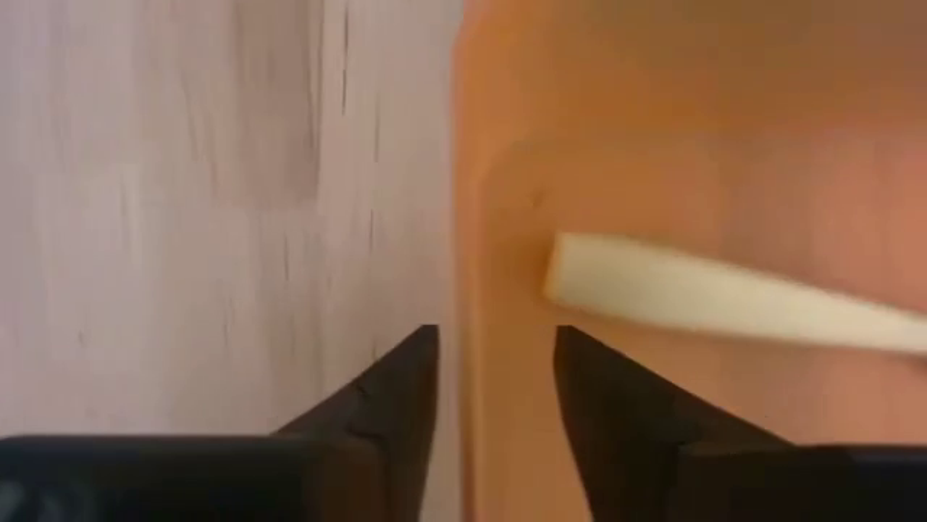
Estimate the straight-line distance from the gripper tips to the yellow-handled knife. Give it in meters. roughly 0.059 meters
